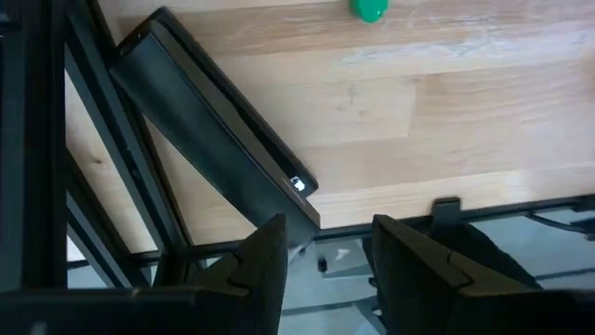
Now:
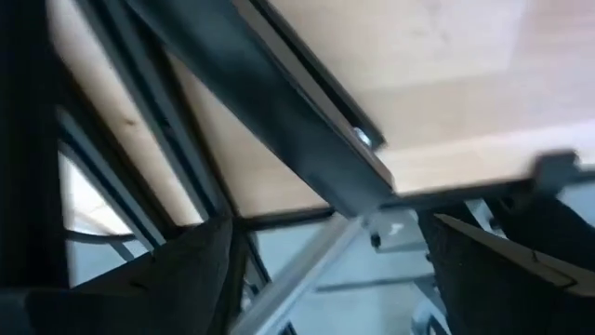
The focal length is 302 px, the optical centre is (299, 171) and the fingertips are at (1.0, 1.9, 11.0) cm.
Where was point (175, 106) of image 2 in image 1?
[142, 151]
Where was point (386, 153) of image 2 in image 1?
[318, 194]
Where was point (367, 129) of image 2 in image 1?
[303, 177]
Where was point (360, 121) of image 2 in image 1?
[297, 171]
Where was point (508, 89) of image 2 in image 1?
[408, 150]
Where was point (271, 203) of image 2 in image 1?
[220, 234]
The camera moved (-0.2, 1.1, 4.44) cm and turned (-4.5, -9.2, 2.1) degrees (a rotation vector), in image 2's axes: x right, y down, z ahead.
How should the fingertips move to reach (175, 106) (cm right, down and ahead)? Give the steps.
In image 1: (142, 151)
Lens distortion: small
Corrected for the turn = (142, 151) rotated by (4.5, 9.2, -2.1) degrees = (197, 134)
Disparity in y = 134 - 106 = 28 px
Pixels from centre = 134 - 171 = -37 px
Depth = (focal length * move down - pixels from centre * move ahead) / disparity = (302 * 1.1 - (-37) * 4.44) / 28 = (332.2 - (-164.28)) / 28 = 496.48 / 28 = 17.7 cm
Right of the camera = (x - centre x) * depth / focal length = (175 - 299) * 17.7 / 302 = -7.3 cm
Down from the camera = (y - centre y) * depth / focal length = (106 - 171) * 17.7 / 302 = -3.8 cm
From the fingertips = (right, down, depth) - fingertips = (-7.3, -3.8, 17.7) - (1.0, 1.9, 11.0) = (-8.3, -5.7, 6.7) cm
Would the fingertips close on that exact spot? no
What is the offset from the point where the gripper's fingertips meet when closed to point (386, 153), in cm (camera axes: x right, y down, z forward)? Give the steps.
In image 1: (318, 194)
Lens distortion: small
Corrected for the turn = (318, 194) rotated by (4.5, 9.2, -2.1) degrees = (368, 169)
Disparity in x = 368 - 386 = -18 px
Pixels from centre = 368 - 299 = 69 px
Depth = (focal length * move right - pixels from centre * move ahead) / disparity = (302 * (-0.2) - 69 * 4.44) / (-18) = (-60.4 - 306.36) / (-18) = -366.76 / (-18) = 20.4 cm
Right of the camera = (x - centre x) * depth / focal length = (386 - 299) * 20.4 / 302 = 5.9 cm
Down from the camera = (y - centre y) * depth / focal length = (153 - 171) * 20.4 / 302 = -1.2 cm
From the fingertips = (right, down, depth) - fingertips = (5.9, -1.2, 20.4) - (1.0, 1.9, 11.0) = (4.9, -3.1, 9.4) cm
Would the fingertips close on that exact spot? no
